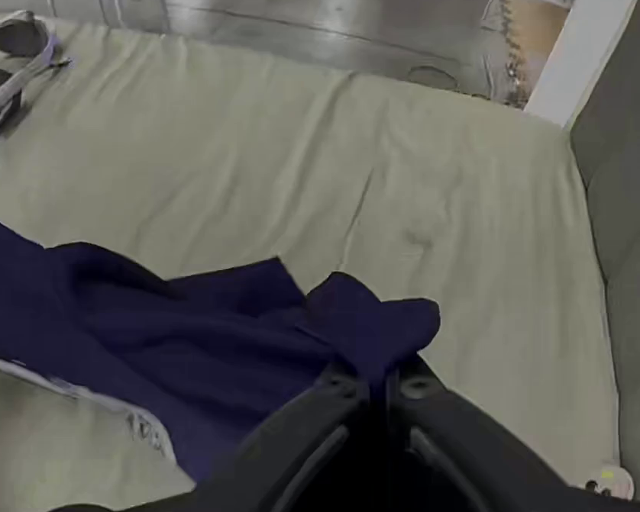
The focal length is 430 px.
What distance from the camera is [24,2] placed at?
5.484 ft

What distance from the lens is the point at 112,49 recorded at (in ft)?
2.283

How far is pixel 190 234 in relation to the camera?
0.516 meters

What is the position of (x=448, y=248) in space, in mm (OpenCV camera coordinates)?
(161, -7, 531)

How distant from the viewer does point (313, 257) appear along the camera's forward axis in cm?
51.3

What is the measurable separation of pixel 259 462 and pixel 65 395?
0.434 m

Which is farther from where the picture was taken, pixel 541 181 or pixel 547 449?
pixel 541 181

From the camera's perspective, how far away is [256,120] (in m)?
0.624

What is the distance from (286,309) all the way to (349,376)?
0.365m

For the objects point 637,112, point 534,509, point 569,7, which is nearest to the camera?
point 534,509

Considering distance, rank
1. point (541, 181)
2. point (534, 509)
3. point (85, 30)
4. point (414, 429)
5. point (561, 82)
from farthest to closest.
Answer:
point (561, 82), point (85, 30), point (541, 181), point (414, 429), point (534, 509)

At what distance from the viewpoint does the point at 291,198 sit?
55.4 cm

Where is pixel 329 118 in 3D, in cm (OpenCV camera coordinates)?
(1.2, -20.7, 63.7)

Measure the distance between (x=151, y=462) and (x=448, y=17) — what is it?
208.8 cm

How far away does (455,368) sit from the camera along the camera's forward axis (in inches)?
17.80

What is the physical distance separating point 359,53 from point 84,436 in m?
1.571

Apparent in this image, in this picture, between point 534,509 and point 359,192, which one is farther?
point 359,192

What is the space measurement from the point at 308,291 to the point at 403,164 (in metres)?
0.240

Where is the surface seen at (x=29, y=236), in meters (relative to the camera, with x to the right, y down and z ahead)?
(-0.377, -0.007, 0.491)

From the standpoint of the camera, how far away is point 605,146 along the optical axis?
0.529 meters

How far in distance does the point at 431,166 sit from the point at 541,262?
20.9 cm

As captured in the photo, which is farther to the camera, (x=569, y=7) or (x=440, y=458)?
(x=569, y=7)

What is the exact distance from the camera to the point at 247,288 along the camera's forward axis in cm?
46.7
